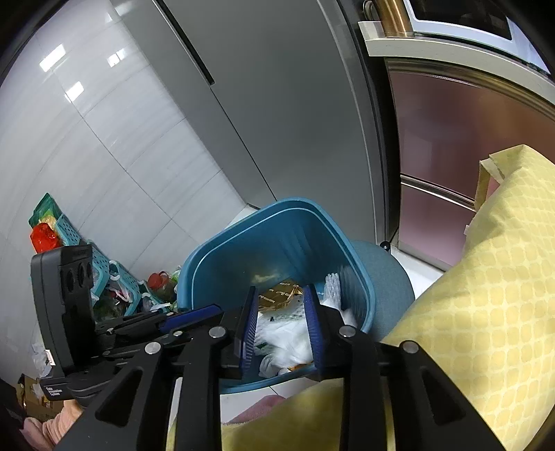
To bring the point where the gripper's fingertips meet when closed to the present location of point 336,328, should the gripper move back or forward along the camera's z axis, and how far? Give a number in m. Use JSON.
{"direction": "back", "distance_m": 0.046}

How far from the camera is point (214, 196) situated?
46.04 inches

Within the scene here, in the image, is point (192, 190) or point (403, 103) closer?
point (403, 103)

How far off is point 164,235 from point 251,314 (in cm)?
115.5

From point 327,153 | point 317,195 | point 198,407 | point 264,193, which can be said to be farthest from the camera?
point 264,193

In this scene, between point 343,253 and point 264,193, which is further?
point 264,193

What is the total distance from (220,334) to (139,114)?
110.8cm

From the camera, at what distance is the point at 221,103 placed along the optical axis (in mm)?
595

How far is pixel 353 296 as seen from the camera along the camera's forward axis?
20.2cm

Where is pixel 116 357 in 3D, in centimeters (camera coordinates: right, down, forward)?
(-9.4, 6.8, 8.1)

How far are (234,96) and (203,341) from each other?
0.671 m

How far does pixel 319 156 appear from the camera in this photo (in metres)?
0.538

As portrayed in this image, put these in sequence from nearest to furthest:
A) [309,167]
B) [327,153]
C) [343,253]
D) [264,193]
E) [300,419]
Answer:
1. [300,419]
2. [343,253]
3. [327,153]
4. [309,167]
5. [264,193]

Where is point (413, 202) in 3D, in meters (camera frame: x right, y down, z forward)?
(0.390, -0.109, 0.522)

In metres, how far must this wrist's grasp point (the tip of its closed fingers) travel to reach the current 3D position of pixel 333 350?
0.061

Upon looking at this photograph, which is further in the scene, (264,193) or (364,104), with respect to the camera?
(264,193)

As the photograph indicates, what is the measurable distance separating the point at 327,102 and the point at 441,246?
1.813ft

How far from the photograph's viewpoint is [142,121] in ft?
2.442

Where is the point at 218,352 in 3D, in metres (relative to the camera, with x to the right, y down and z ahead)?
(-0.023, 0.043, 0.071)

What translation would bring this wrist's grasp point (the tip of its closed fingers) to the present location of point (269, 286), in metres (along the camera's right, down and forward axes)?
(-0.018, 0.041, 0.217)

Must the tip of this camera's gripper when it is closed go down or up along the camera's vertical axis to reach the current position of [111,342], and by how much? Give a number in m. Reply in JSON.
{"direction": "down", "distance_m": 0.033}

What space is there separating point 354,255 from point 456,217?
497 mm

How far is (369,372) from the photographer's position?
5.5 centimetres

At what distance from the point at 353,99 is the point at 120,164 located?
39.93 inches

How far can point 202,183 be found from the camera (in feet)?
3.569

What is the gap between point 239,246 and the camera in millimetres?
286

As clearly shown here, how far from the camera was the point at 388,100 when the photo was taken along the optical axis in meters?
0.386
